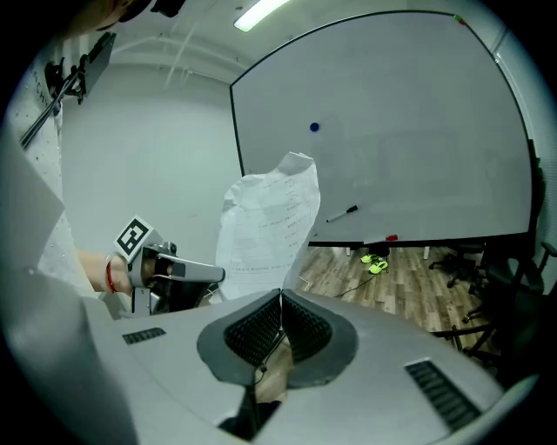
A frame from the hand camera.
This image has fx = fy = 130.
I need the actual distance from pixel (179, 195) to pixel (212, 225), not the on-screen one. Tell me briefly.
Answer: ~2.1 feet
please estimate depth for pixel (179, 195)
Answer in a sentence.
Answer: The depth is 4.9 feet.
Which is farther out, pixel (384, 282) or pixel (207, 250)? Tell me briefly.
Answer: Pixel (207, 250), I'd say.
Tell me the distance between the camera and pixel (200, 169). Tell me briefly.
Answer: About 5.5 feet.
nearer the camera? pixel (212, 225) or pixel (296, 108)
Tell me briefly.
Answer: Pixel (296, 108), it seems.
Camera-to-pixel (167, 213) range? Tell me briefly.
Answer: 4.6 feet, roughly.
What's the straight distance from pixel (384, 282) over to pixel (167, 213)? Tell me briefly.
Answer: About 9.1 feet.
